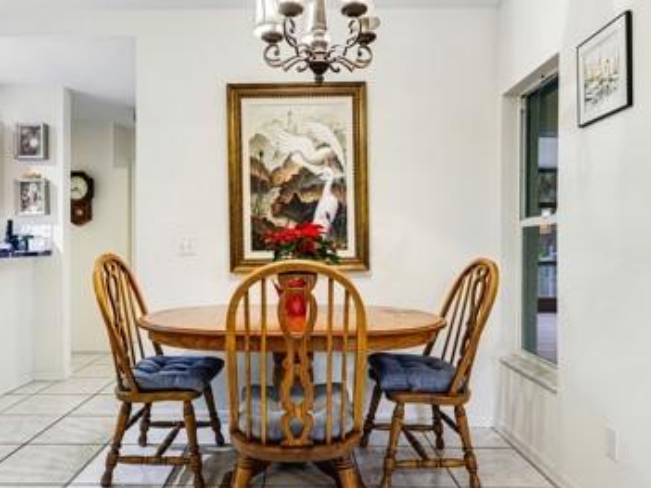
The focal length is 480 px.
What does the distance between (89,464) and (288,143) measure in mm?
2005

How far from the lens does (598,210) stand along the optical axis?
75.4 inches

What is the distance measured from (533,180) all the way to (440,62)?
89 centimetres

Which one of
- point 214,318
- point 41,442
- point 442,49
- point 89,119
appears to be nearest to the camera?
point 214,318

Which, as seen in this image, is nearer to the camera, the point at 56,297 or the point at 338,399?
the point at 338,399

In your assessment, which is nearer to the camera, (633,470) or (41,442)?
(633,470)

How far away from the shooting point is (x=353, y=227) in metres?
2.91

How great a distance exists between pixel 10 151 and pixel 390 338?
348 centimetres

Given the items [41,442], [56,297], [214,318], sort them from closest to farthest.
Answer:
[214,318] < [41,442] < [56,297]

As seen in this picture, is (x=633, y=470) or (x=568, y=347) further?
(x=568, y=347)

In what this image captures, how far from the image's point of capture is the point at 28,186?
11.9 ft

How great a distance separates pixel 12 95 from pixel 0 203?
851 millimetres

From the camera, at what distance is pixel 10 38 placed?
291cm

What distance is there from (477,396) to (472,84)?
6.11 ft

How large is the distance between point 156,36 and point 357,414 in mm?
2529

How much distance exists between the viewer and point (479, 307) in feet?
6.98

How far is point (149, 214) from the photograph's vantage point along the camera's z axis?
9.40 feet

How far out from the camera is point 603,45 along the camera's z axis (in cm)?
186

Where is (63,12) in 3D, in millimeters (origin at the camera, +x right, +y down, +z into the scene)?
(-1616, -1423, 2915)

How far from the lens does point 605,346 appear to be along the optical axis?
1851 mm

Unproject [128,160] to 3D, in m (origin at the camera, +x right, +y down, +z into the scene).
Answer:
(-2.01, -0.84, 4.81)

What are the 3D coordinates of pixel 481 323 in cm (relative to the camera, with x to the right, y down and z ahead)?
(63, 33, 204)

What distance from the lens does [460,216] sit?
2.96 m
